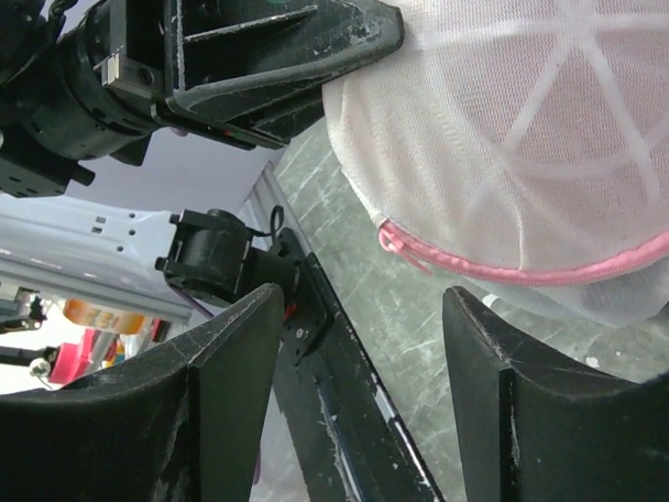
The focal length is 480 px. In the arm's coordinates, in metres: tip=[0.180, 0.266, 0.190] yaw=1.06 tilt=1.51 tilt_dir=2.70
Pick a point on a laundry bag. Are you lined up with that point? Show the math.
Laundry bag: pixel (562, 139)
Spot straight below the gripper: (631, 400)
Error right in the image ≈ 0.064 m, ignoring height (the point only appears left of the landing spot because of the viewpoint)
Error up in the image ≈ 0.036 m
Image right, in the arm's axes = (cos(yaw), sin(yaw)) = (cos(1.06), sin(1.06)) = (0.489, 0.872)
Image up, in the arm's axes = (-sin(yaw), cos(yaw)) = (-0.872, 0.489)
Move = error right · image right + error up · image up = 0.064 · (0.489, 0.872) + 0.036 · (-0.872, 0.489) = (0.000, 0.073) m
New position = tip + move = (0.180, 0.266) + (0.000, 0.073) = (0.180, 0.339) m
Length of the move = √(0.000² + 0.073²) = 0.073 m
Lined up (within 0.02 m)? 0.073 ≥ 0.02, so no
